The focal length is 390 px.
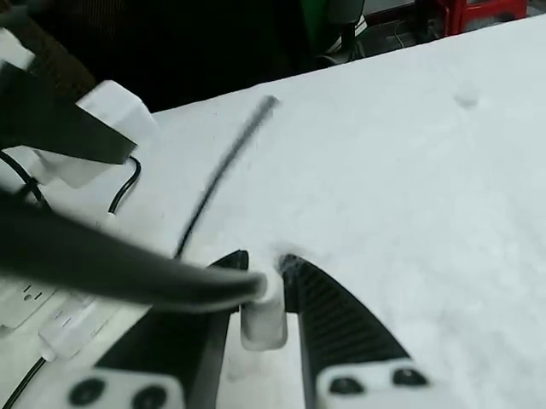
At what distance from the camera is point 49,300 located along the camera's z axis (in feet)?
0.964

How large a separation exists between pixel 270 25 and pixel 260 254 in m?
0.392

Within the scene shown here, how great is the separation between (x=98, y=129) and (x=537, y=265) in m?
0.243

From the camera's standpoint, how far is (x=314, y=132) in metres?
0.358

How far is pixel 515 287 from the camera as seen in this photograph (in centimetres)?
21.0

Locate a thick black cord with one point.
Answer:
(128,272)

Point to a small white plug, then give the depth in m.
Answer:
[262, 322], 0.119 m

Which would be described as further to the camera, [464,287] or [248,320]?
[464,287]

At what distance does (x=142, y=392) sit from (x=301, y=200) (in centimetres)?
23.8

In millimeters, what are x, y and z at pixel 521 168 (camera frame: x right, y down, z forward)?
(170, -21, 261)

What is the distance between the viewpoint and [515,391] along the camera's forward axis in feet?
0.586

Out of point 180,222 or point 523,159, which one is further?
point 180,222

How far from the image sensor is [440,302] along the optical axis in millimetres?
218

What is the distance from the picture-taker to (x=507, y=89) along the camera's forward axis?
1.042 feet

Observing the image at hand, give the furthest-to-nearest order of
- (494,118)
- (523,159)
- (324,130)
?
1. (324,130)
2. (494,118)
3. (523,159)

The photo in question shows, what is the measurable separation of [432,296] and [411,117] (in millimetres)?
169

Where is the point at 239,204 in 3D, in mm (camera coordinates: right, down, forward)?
(-24, 4, 323)

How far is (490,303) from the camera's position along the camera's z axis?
209mm

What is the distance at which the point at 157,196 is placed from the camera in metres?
0.364
